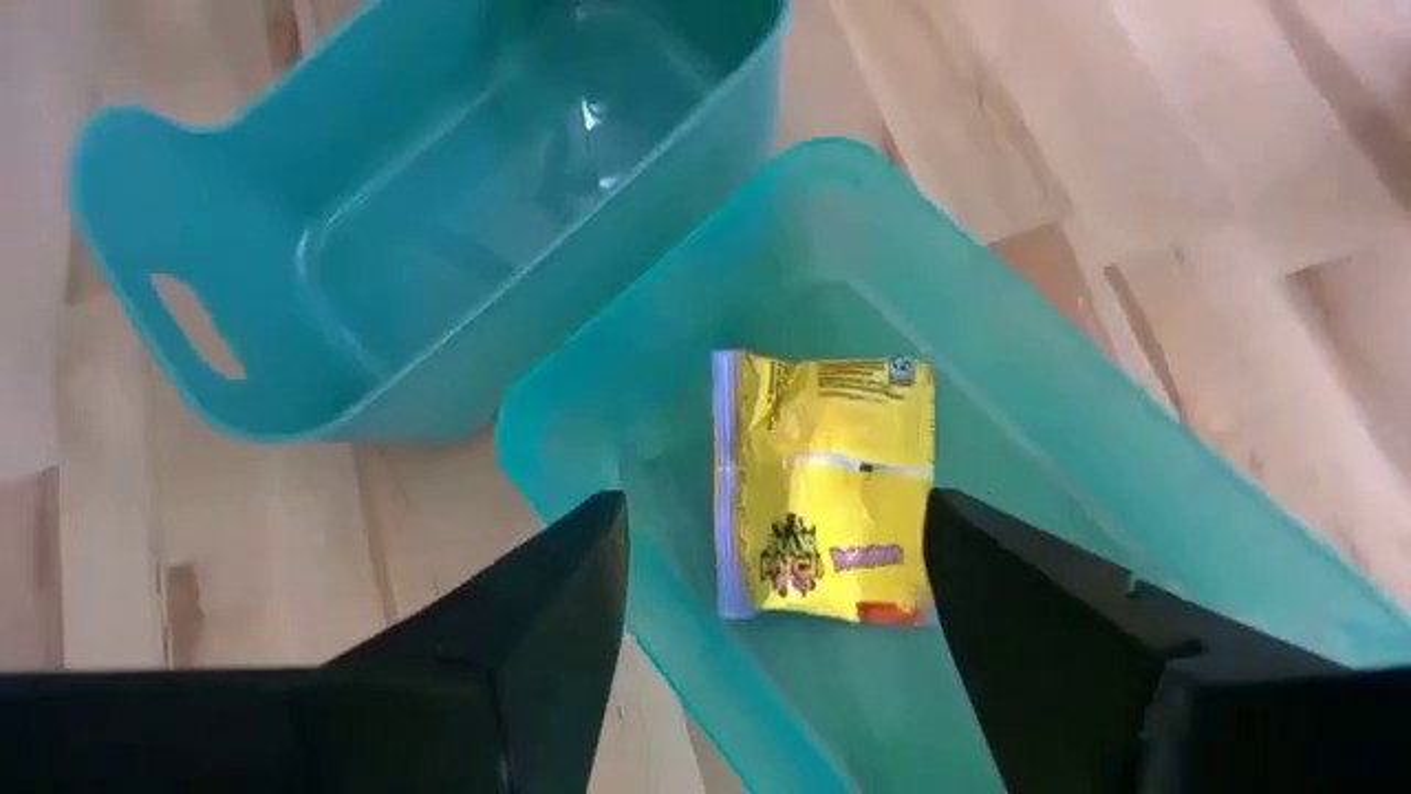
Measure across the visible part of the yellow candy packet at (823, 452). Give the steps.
True size ≈ 7.5 cm
Edge pixels: (823, 362), (823, 616)
Size in pixels = 616 − 362 = 254 px
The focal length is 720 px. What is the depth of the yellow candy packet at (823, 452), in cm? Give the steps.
Distance = focal length × true size ÷ size in pixels = 720 × 7.5 ÷ 254 = 21.3 cm
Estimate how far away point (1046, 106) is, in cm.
25.4
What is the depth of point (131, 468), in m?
0.278
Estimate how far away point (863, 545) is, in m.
0.207
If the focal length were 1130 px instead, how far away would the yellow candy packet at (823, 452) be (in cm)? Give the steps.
Distance = focal length × true size ÷ size in pixels = 1130 × 7.5 ÷ 254 = 33.4 cm
